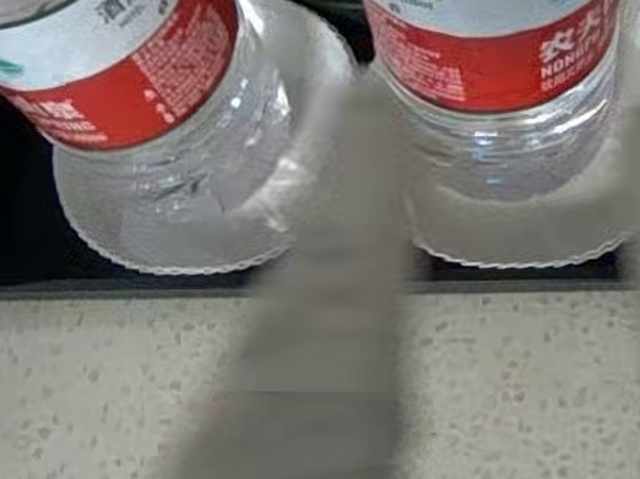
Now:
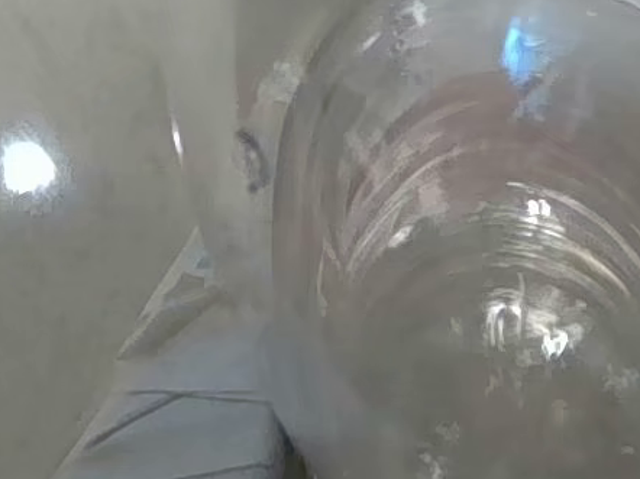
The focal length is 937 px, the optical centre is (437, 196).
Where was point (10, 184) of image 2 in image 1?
out of view
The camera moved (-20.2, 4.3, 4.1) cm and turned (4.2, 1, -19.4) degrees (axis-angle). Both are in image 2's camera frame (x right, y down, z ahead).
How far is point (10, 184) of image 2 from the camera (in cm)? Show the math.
Match in image 1: out of view, so can't triangulate
Depth by eye ≈ 21.8 cm
